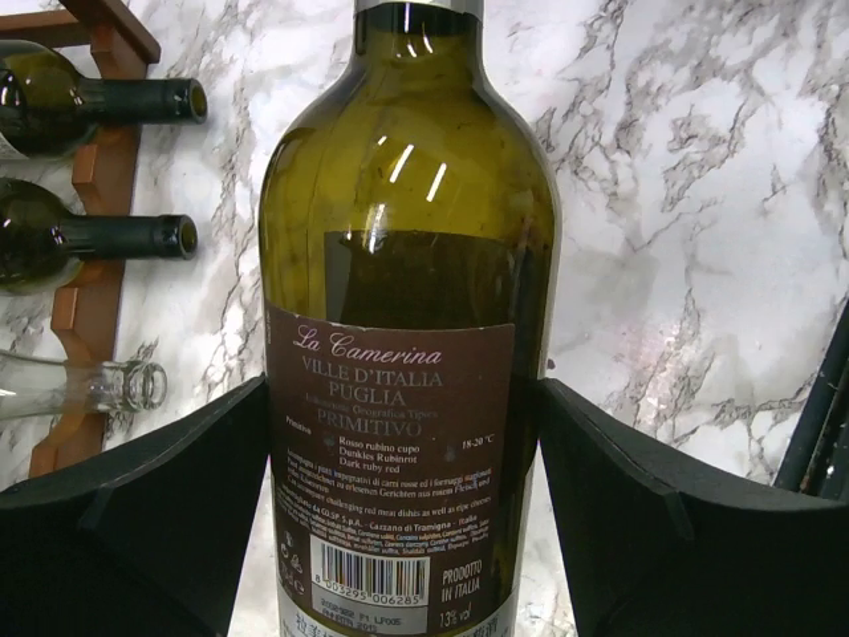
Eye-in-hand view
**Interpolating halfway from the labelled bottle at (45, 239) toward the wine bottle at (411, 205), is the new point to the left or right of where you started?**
Right

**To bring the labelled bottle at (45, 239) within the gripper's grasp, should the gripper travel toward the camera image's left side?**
Yes

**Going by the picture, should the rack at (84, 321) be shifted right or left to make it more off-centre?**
Left

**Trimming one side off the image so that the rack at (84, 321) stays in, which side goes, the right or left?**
Right

